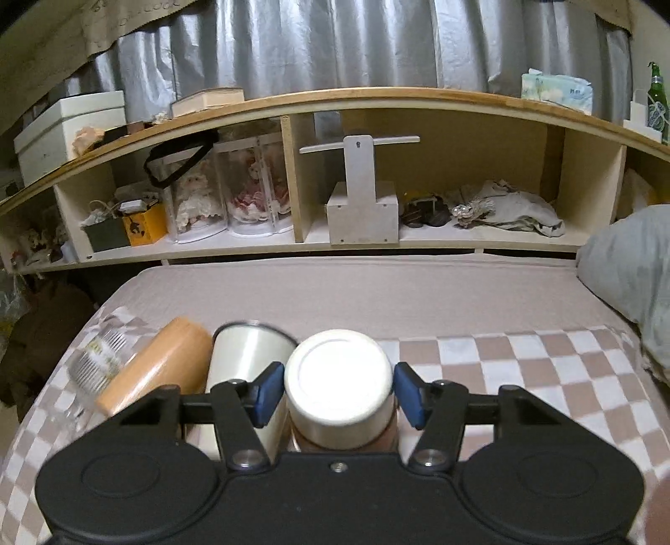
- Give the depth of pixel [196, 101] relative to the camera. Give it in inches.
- ~19.0 in
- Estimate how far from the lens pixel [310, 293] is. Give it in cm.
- ~48.4 cm
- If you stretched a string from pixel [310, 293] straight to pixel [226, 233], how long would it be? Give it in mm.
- ~335 mm
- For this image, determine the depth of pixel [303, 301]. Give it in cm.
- ~46.6 cm
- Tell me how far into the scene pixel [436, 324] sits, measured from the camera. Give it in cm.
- ~39.8 cm
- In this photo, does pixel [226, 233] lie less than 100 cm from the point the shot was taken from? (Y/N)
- Y
